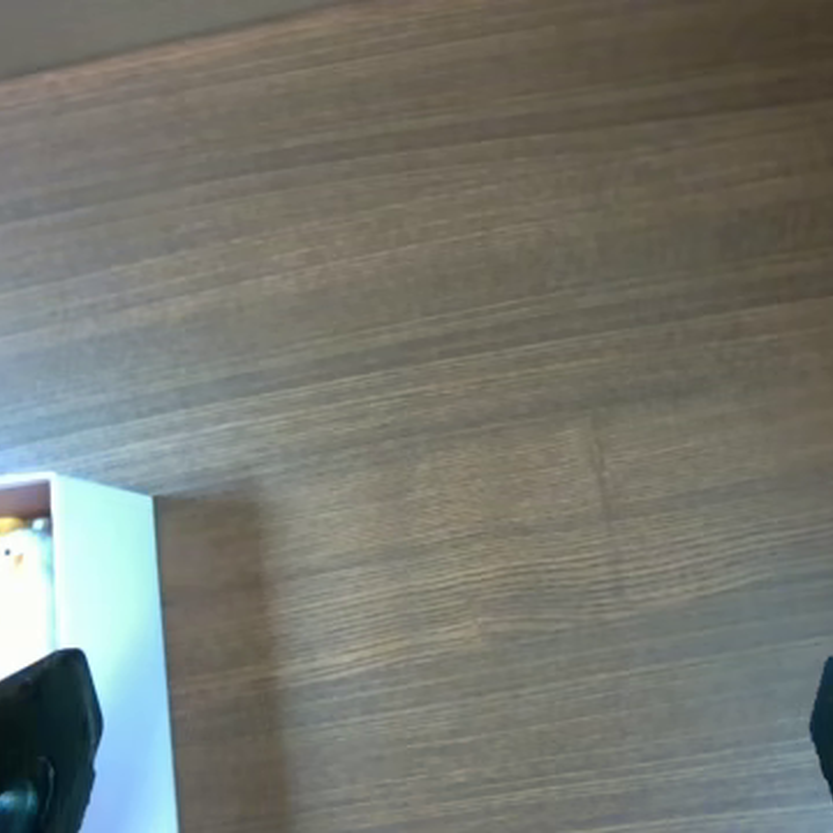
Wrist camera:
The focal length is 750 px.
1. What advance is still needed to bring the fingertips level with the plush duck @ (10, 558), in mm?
Projected onto the approach axis, the distance from the fingertips to the plush duck @ (10, 558) comes to 218 millimeters.
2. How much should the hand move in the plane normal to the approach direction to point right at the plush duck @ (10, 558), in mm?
The sideways and vertical offset from the gripper's axis to the plush duck @ (10, 558) is 221 millimeters to the left and 137 millimeters down.
